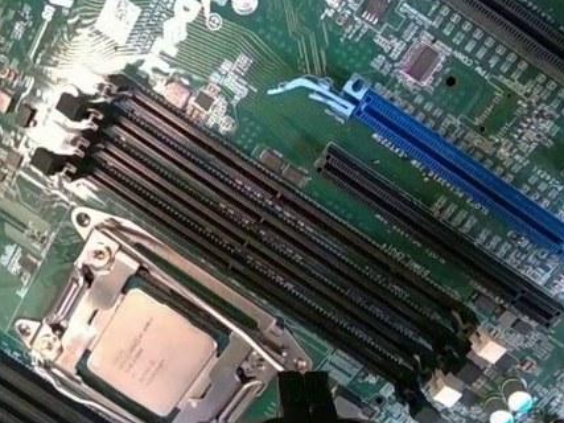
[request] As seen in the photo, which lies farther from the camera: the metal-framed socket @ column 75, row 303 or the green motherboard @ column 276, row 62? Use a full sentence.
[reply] Of the metal-framed socket @ column 75, row 303 and the green motherboard @ column 276, row 62, the camera is farther from the metal-framed socket.
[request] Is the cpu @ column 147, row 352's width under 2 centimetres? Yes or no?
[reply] No
